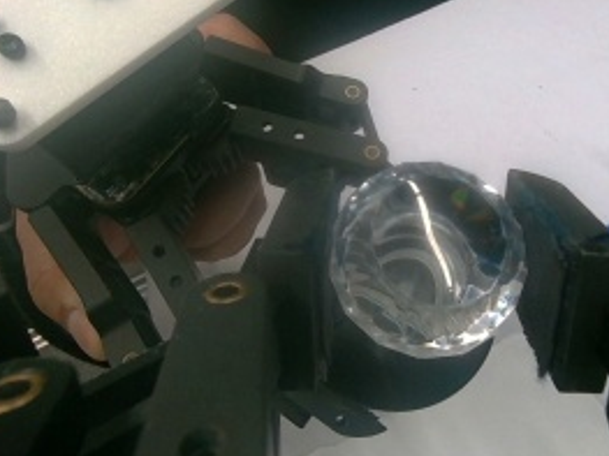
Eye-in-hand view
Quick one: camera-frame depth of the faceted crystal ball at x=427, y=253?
3.5 inches, roughly.

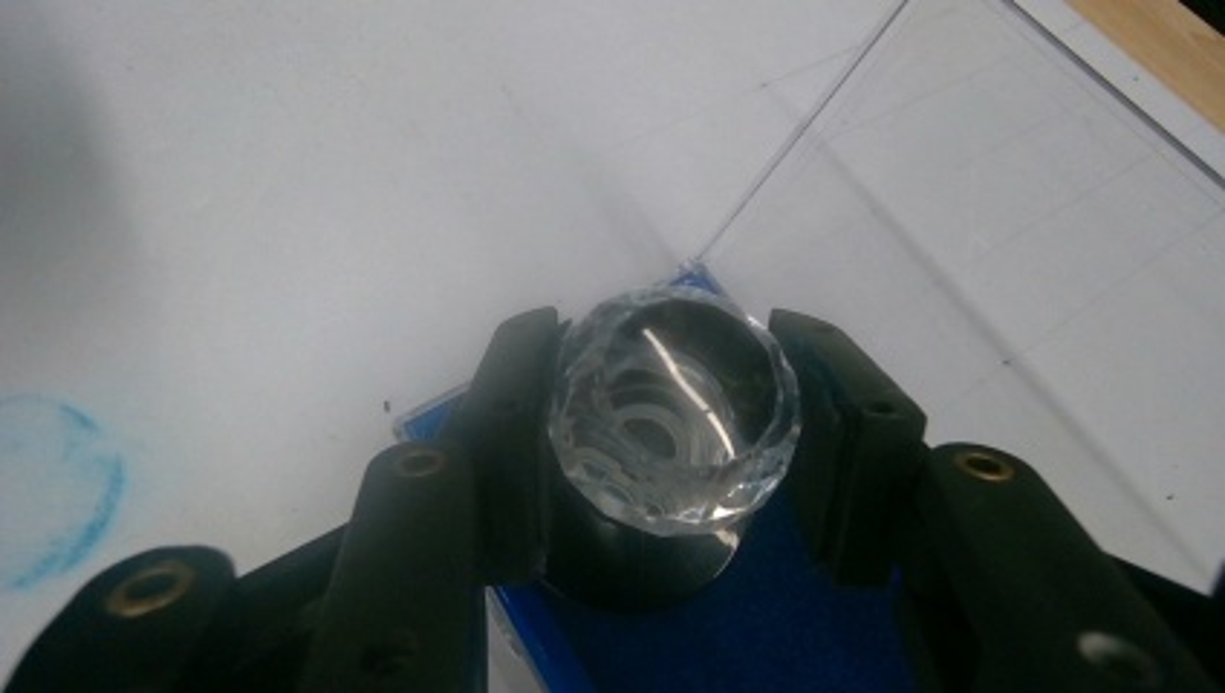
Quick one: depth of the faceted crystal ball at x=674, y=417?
3.5 inches, roughly.

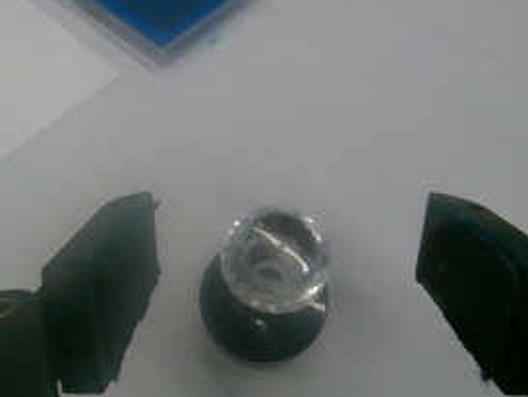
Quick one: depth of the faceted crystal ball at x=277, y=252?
5.6 inches, roughly.

